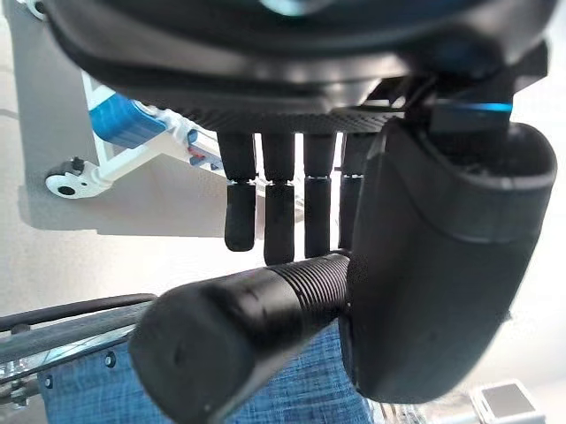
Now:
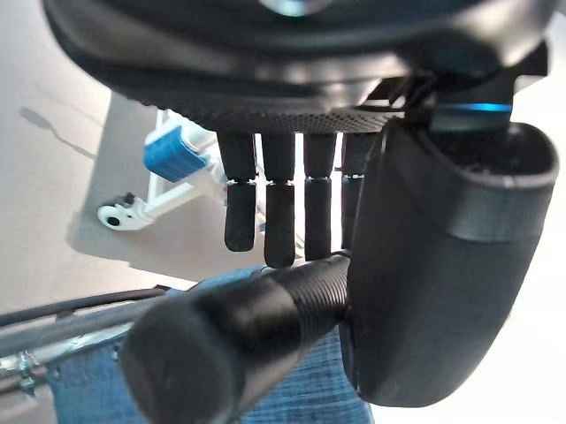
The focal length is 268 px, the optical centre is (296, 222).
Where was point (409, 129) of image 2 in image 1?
on the gripper
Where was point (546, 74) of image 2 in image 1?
on the gripper
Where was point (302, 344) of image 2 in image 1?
on the gripper
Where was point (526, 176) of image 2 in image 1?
on the gripper
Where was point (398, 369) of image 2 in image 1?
on the gripper
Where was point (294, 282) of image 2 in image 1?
on the gripper
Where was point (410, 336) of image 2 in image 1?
on the gripper
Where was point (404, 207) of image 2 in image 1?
on the gripper
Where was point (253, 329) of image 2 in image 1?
on the gripper
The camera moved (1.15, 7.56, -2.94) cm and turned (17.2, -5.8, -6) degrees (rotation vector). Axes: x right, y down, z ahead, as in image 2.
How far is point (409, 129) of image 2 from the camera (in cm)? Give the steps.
In image 1: it moves with the camera, so can't triangulate
Estimated depth ≈ 6.2 cm
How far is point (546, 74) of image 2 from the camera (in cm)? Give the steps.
In image 1: it moves with the camera, so can't triangulate
Estimated depth ≈ 5.4 cm
